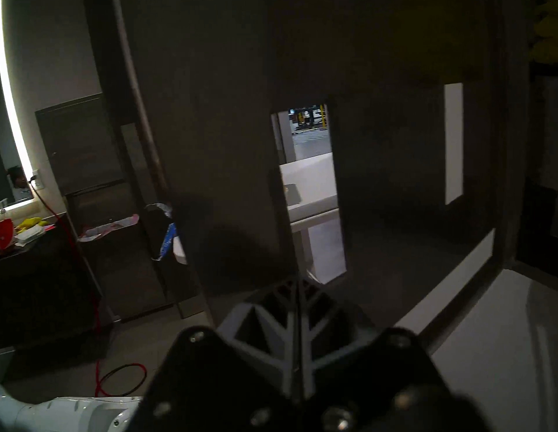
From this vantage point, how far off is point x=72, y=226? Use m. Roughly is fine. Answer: 1.7 metres.
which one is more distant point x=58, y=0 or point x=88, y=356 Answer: Point x=88, y=356.
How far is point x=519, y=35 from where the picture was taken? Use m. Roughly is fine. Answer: 0.2 metres.
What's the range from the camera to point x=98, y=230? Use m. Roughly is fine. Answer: 1.8 metres.
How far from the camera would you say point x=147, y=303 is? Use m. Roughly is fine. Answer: 2.0 metres.
